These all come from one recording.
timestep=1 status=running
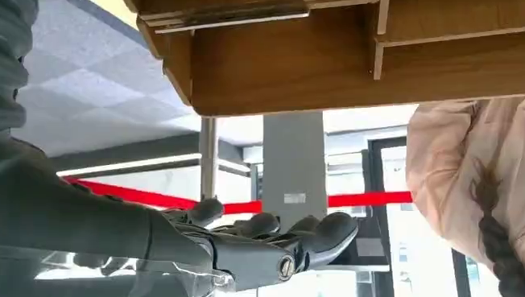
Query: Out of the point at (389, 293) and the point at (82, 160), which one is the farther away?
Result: The point at (82, 160).
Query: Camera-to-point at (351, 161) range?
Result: 3.58 meters.
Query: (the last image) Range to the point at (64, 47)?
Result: 1.99 meters.
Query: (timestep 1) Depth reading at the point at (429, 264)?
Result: 3.32 meters.
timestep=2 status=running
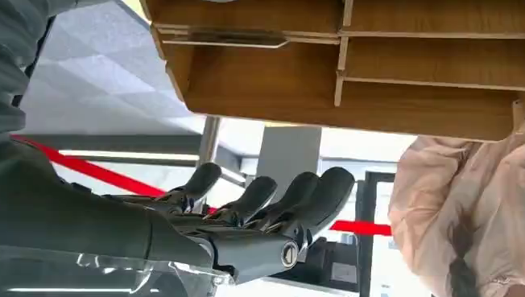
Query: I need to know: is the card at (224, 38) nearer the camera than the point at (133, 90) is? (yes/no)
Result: Yes.
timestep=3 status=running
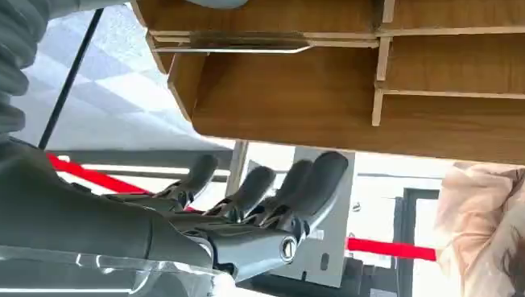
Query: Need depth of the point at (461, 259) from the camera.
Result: 0.72 meters.
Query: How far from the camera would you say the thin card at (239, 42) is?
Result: 0.14 meters.
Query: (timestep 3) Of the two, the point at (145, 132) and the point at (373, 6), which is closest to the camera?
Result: The point at (373, 6).
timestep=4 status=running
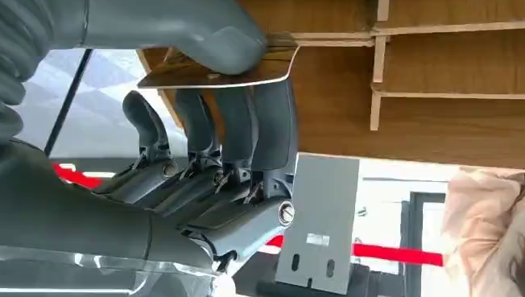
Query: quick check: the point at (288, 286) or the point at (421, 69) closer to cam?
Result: The point at (421, 69).
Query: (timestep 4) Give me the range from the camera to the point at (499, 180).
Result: 0.72 meters.
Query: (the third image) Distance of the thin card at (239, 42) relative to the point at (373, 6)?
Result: 0.05 meters.
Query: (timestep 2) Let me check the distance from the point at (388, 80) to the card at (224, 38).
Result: 0.09 meters.
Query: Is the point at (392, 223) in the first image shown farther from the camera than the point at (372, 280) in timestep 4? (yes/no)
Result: Yes.
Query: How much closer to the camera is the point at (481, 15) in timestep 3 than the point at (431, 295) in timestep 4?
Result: 3.01 meters.
